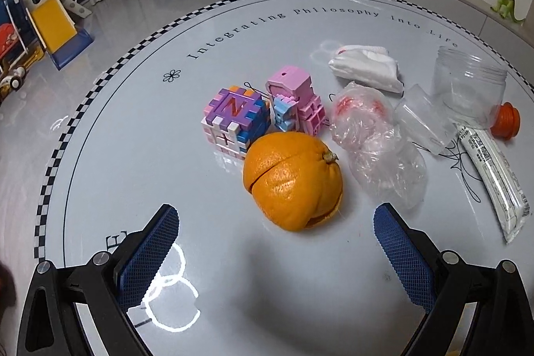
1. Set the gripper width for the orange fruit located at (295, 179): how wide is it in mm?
54
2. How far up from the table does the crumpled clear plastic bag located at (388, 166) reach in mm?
43
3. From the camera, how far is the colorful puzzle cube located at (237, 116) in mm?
166
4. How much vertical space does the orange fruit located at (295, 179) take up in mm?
46
